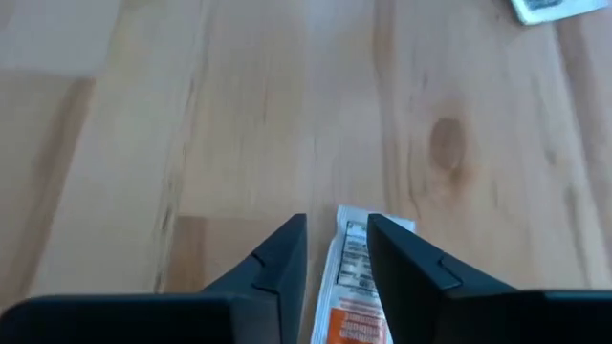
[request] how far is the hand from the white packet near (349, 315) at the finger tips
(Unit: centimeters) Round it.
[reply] 3 cm
